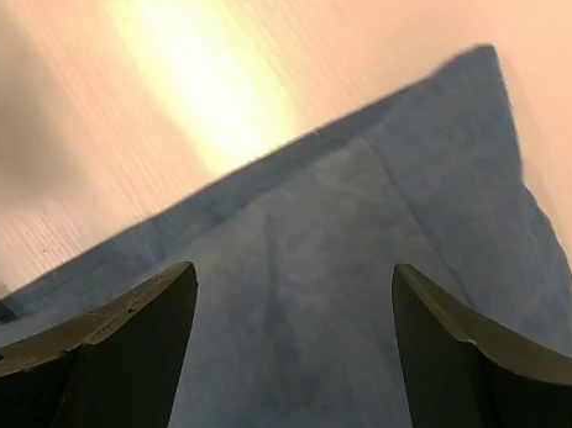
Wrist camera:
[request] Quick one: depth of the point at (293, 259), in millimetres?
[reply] Depth: 275 millimetres.
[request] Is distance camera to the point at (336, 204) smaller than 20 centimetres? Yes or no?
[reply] no
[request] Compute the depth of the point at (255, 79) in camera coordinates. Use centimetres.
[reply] That's 28.0 centimetres.
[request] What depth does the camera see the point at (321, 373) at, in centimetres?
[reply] About 27.7 centimetres from the camera.
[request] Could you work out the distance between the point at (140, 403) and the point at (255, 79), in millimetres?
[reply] It's about 211 millimetres.
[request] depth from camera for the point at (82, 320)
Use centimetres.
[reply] Approximately 10.1 centimetres.
